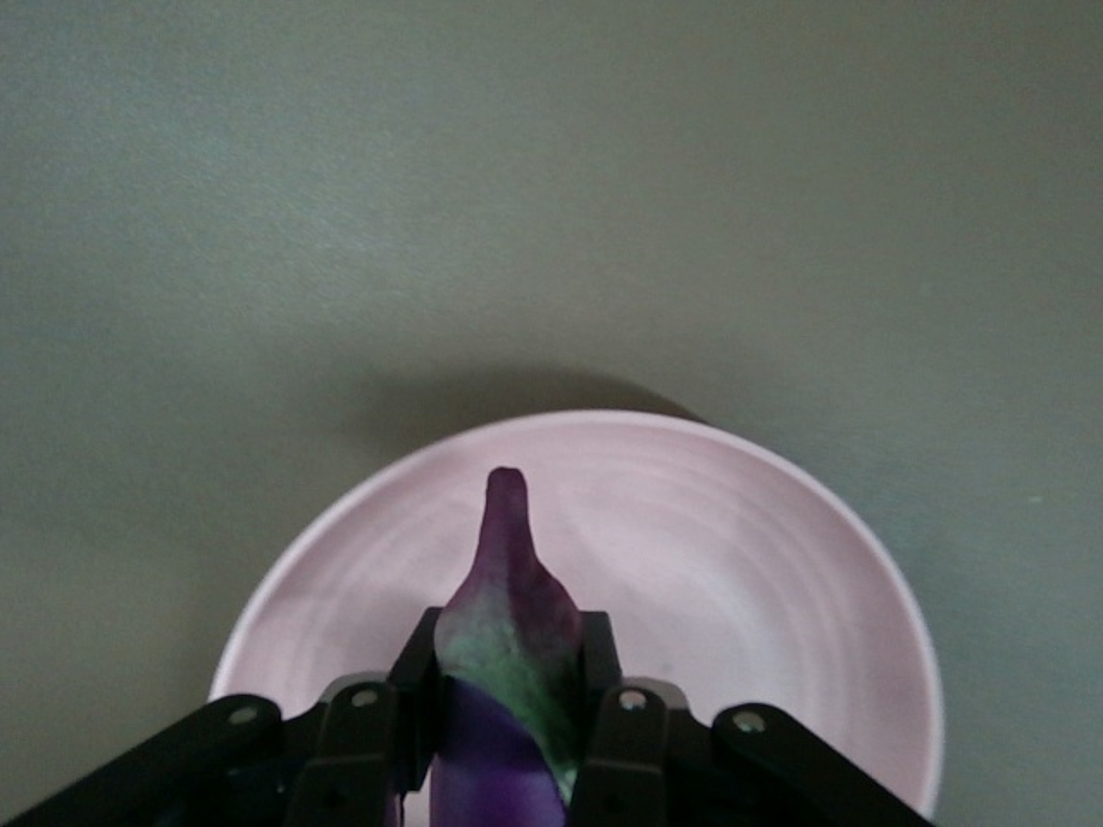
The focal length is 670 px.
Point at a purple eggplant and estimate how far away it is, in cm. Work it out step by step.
Pixel: (510, 621)
Opposite edges: (436, 646), (578, 650)
Span in pixels = sqrt((578 - 436)^2 + (650 - 646)^2) = 142 px
True span ≈ 2.8 cm
Depth = focal length * true span / span in pixels = 670 * 2.8 / 142 = 13.2 cm
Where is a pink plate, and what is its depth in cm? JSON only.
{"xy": [745, 586], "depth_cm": 19.3}
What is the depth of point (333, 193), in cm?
17.6
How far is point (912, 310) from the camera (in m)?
0.196
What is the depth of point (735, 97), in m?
0.183
